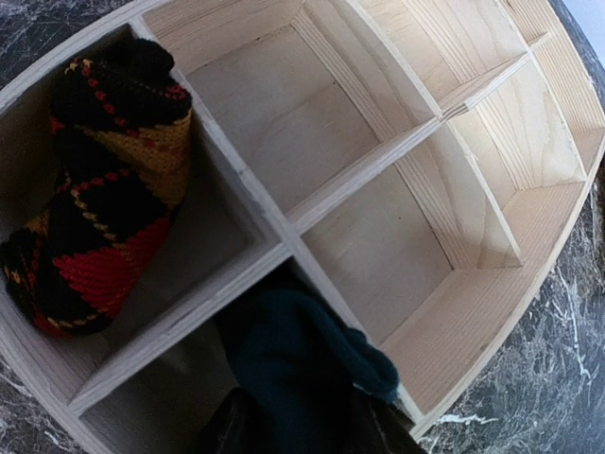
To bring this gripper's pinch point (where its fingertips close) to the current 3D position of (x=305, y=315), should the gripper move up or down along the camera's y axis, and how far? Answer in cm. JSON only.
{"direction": "up", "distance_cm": 3.0}

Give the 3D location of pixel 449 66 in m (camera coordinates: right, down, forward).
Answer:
(0.091, -0.095, 0.160)

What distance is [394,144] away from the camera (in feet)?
0.338

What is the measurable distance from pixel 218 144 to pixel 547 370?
0.286 meters

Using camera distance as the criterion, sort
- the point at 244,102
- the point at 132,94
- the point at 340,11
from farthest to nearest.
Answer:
1. the point at 244,102
2. the point at 340,11
3. the point at 132,94

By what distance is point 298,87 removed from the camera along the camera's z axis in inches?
5.33

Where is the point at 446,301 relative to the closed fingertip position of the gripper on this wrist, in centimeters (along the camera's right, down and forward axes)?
(6.9, -1.7, 4.9)

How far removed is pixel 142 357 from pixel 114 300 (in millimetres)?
17

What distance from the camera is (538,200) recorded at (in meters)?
0.149

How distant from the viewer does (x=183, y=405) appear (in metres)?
0.115

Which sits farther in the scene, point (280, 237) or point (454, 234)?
point (454, 234)

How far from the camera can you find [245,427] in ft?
0.232

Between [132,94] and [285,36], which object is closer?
[132,94]

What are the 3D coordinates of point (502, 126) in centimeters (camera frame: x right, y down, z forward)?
(12.0, -5.9, 15.6)

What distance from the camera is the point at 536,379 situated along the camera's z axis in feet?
0.610

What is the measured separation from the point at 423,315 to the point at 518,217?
7.9 centimetres

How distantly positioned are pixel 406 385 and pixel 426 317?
4.0cm

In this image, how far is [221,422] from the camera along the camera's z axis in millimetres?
67

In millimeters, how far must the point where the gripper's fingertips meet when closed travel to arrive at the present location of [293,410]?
19

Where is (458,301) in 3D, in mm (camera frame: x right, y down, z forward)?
(74, 33, 133)

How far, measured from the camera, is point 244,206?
8.1 cm

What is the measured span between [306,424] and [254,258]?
45 millimetres

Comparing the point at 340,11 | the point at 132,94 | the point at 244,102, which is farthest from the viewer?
the point at 244,102

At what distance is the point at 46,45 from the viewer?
10.2 cm

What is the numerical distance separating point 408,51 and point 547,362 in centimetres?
25.1

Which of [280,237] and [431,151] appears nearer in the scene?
[280,237]

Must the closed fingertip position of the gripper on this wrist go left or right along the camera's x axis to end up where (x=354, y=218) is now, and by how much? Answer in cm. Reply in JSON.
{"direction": "right", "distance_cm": 2.3}
